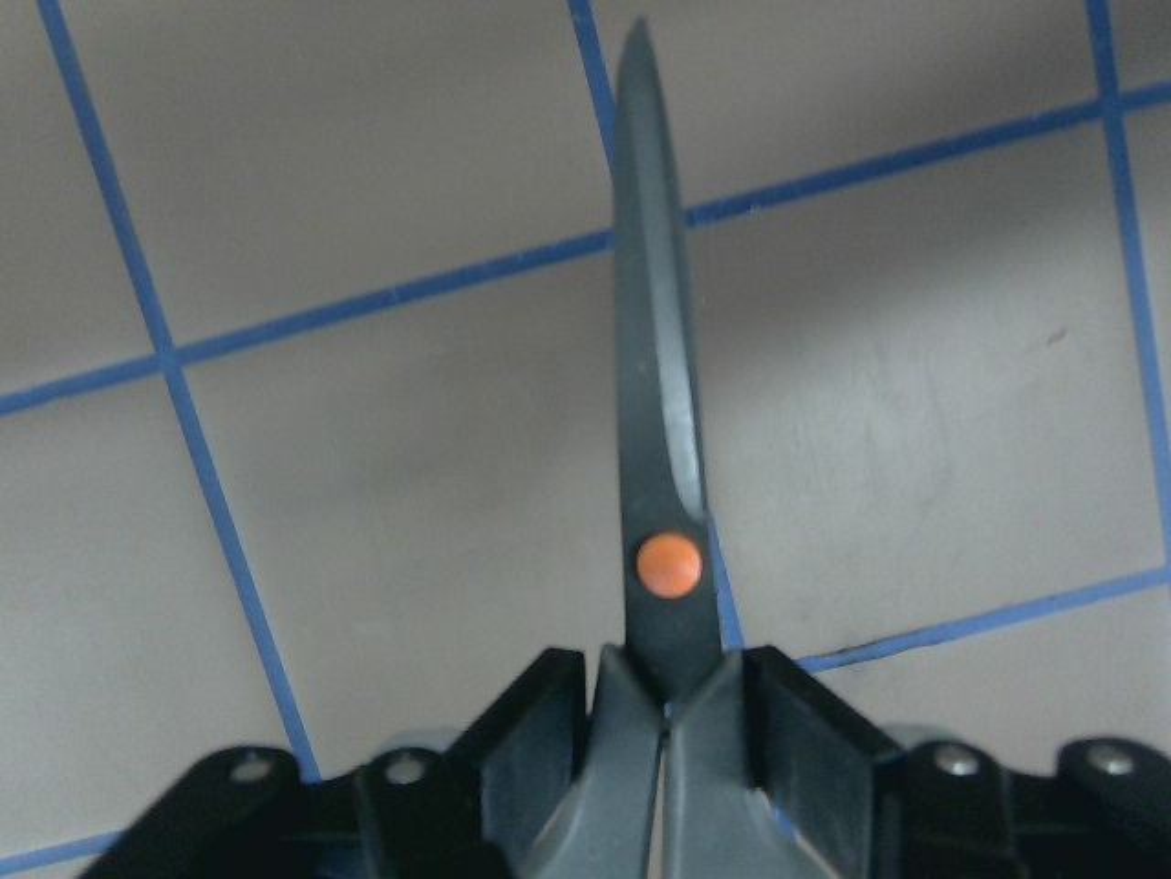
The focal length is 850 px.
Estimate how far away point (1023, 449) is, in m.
0.43
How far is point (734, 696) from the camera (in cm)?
12.9
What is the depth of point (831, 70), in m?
0.41
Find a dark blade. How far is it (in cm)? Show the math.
Pixel: (672, 632)
Edges: (624, 48), (678, 697)
Size in the image = sqrt((678 - 624)^2 + (697 - 48)^2) = 651 px
Physical size ≈ 10.2 cm
Distance = focal length * physical size / size in the image = 850 * 10.2 / 651 = 13.3 cm
